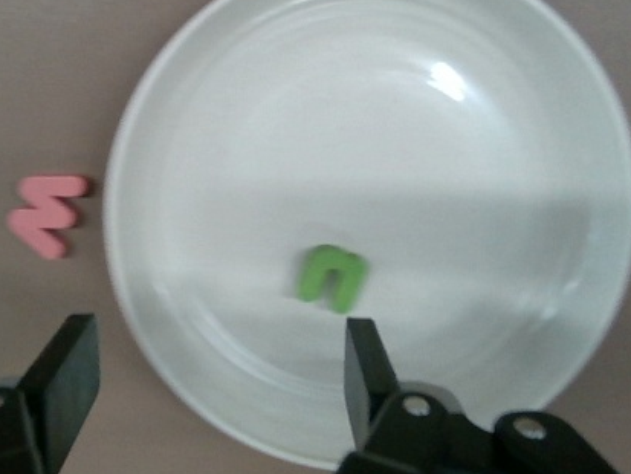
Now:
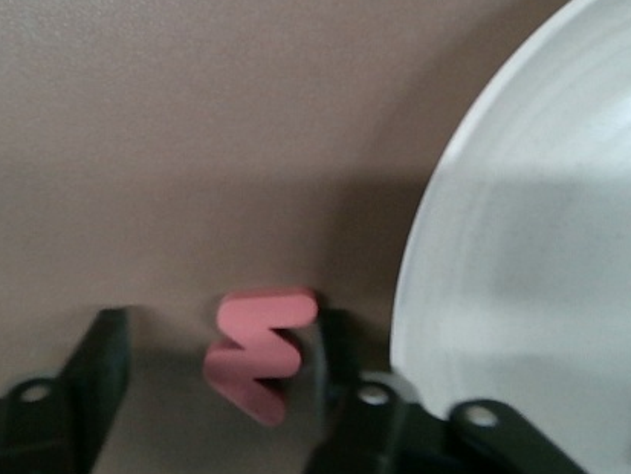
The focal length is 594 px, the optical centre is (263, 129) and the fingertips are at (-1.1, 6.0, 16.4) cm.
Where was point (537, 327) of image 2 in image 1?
[219, 206]
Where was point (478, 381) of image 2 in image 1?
[180, 238]
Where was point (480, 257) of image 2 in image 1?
[177, 161]
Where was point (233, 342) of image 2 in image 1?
[27, 204]
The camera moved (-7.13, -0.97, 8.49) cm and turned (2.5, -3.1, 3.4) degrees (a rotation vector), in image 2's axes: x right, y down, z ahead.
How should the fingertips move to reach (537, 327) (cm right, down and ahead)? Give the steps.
Same point in image 1: (219, 206)
Lens distortion: small
Without the rotation = (219, 206) rotated by (-2.5, 3.1, -3.4) degrees = (256, 234)
Parallax in x = 256 - 537 = -281 px
Pixels from centre = 256 - 263 = -7 px
Depth = (focal length · move right - pixels from centre · move ahead) / parallax = (594 · (-7.13) - (-7) · 8.49) / (-281) = (-4235.22 - (-59.43)) / (-281) = -4175.79 / (-281) = 14.9 cm
Right of the camera = (x - centre x) · depth / focal length = (537 - 263) · 14.9 / 594 = 6.9 cm
Down from the camera = (y - centre y) · depth / focal length = (327 - 129) · 14.9 / 594 = 5.0 cm
From the fingertips = (right, down, depth) - fingertips = (6.9, 5.0, 14.9) - (-1.1, 6.0, 16.4) = (8.0, -1.0, -1.5) cm
Between the fingers? no
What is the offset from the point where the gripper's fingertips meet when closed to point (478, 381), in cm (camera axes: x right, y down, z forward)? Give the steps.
Same point in image 1: (180, 238)
Lens distortion: small
Without the rotation = (180, 238) rotated by (-2.5, 3.1, -3.4) degrees = (219, 268)
Parallax in x = 219 - 478 = -259 px
Pixels from centre = 219 - 263 = -44 px
Depth = (focal length · move right - pixels from centre · move ahead) / parallax = (594 · (-7.13) - (-44) · 8.49) / (-259) = (-4235.22 - (-373.56)) / (-259) = -3861.66 / (-259) = 14.9 cm
Right of the camera = (x - centre x) · depth / focal length = (478 - 263) · 14.9 / 594 = 5.4 cm
Down from the camera = (y - centre y) · depth / focal length = (381 - 129) · 14.9 / 594 = 6.3 cm
From the fingertips = (right, down, depth) - fingertips = (5.4, 6.3, 14.9) - (-1.1, 6.0, 16.4) = (6.5, 0.3, -1.5) cm
Between the fingers? no
